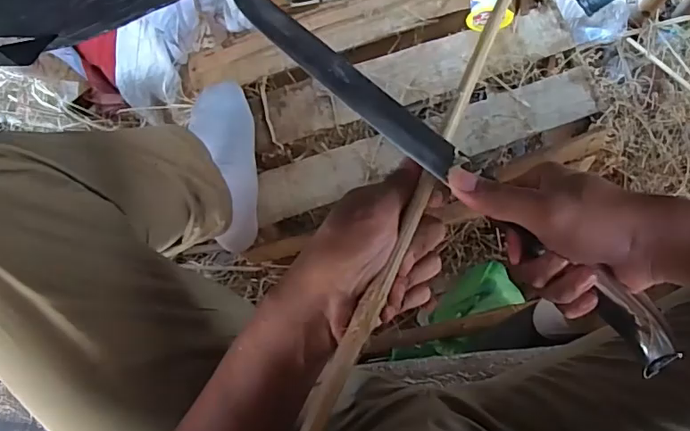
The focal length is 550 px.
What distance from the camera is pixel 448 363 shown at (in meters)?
0.605

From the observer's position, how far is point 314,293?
0.330 m

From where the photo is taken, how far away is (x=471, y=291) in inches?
41.36

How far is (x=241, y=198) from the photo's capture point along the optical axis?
2.554ft

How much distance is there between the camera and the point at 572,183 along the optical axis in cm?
30.7

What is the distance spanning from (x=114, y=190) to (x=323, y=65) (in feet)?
0.789

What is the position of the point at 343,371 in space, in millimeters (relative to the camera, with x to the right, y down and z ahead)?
(-2, 95, 324)

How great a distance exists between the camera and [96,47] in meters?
0.736

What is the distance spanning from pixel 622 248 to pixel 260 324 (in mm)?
226

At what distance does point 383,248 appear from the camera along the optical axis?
335 millimetres

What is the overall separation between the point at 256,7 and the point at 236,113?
46.0cm

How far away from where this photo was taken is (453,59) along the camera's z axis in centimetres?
83.9

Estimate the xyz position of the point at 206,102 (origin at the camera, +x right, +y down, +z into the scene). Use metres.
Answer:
(-0.223, -0.178, 0.843)

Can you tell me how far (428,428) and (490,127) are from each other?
516 mm

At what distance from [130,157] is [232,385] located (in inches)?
10.88

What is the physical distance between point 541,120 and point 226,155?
48.1 cm

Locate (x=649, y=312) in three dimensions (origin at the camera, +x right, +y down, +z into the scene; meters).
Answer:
(0.196, 0.065, 0.312)

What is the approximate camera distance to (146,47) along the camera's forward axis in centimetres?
77.8

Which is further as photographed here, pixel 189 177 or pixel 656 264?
pixel 189 177
